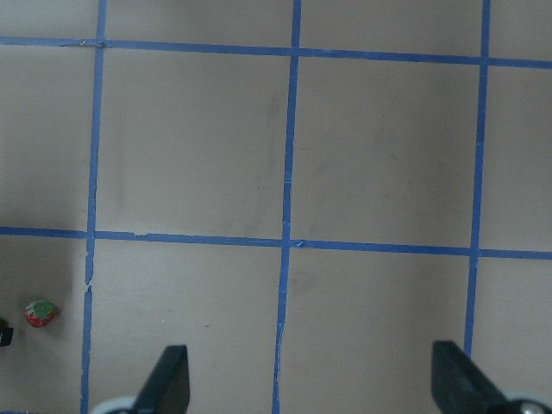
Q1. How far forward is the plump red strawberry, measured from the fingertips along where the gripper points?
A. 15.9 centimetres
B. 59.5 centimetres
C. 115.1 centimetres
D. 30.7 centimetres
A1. D. 30.7 centimetres

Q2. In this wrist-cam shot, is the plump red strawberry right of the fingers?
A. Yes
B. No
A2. B. No

